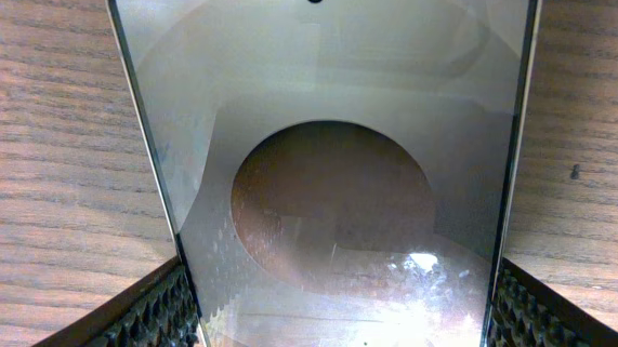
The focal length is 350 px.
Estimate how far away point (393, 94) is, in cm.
7.2
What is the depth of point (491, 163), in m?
0.077
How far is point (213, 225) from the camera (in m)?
0.085
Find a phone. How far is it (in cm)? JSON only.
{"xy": [328, 72], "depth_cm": 7.0}
